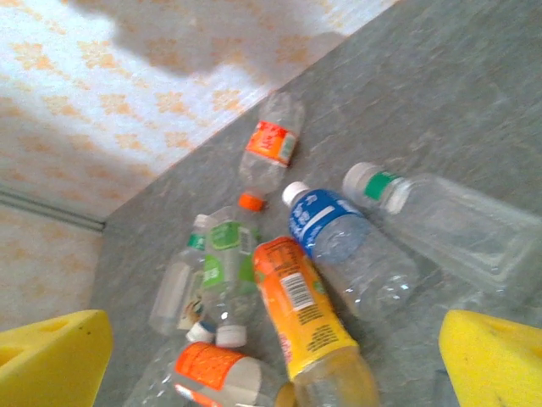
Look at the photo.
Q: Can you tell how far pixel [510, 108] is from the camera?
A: 28.2 cm
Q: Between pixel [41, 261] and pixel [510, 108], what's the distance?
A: 93.4 cm
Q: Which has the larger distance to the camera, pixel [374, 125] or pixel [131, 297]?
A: pixel [131, 297]
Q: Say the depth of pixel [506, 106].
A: 28.5 cm
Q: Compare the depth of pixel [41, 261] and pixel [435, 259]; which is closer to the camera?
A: pixel [435, 259]
